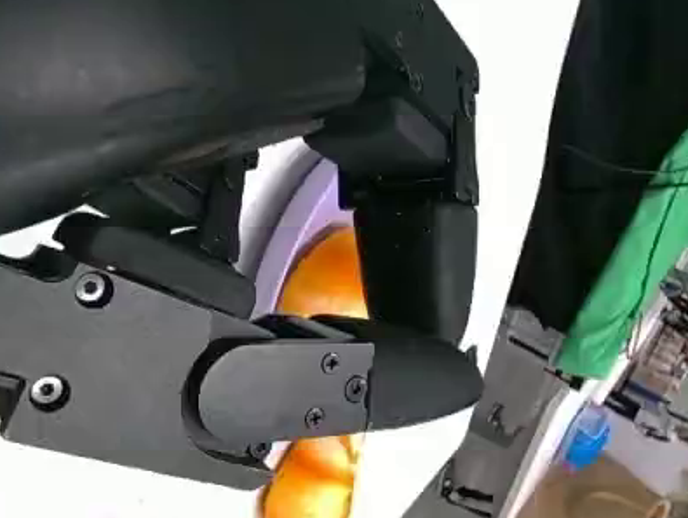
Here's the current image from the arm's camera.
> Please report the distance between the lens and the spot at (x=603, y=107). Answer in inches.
31.1 in
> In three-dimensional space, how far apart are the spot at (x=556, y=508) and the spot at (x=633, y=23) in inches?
39.0 in
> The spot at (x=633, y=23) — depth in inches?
28.9 in
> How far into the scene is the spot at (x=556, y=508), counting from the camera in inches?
53.2 in
